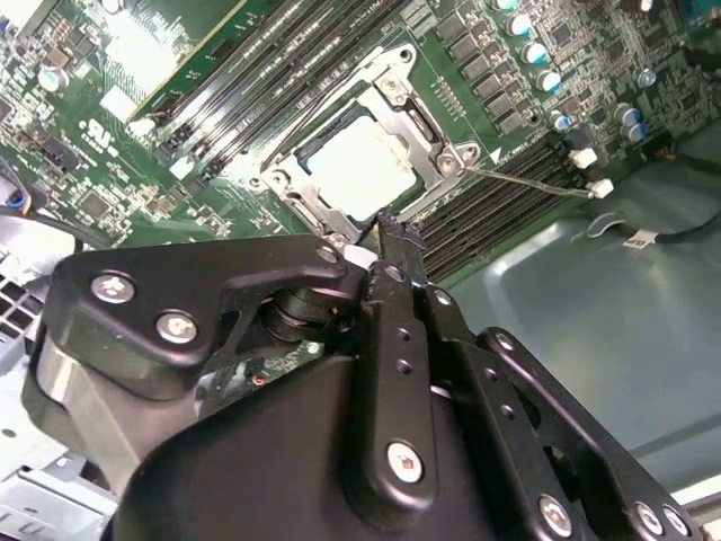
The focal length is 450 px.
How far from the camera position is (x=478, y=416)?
8.1 centimetres

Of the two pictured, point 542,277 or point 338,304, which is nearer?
point 338,304

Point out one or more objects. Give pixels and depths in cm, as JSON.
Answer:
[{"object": "chip", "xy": [361, 165], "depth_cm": 21.5}, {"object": "thin metal locking lever", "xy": [531, 180], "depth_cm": 22.7}]

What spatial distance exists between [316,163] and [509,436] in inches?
6.54

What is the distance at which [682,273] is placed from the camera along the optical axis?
179mm

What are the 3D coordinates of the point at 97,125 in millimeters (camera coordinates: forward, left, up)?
(209, 123, 68)

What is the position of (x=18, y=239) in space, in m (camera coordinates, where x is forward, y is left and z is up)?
(0.256, 0.197, 0.017)

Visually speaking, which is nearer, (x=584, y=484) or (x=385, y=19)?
(x=584, y=484)

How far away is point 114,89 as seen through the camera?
0.201 m

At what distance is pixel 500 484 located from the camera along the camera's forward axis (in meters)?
0.069

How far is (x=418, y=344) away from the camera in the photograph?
3.63 inches

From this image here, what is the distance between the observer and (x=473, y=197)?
232 mm

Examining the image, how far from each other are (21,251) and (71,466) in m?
0.126

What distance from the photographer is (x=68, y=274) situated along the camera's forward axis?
0.067 m

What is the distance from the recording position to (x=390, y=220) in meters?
0.163

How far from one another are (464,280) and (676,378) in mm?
121

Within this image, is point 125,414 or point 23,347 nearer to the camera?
point 125,414
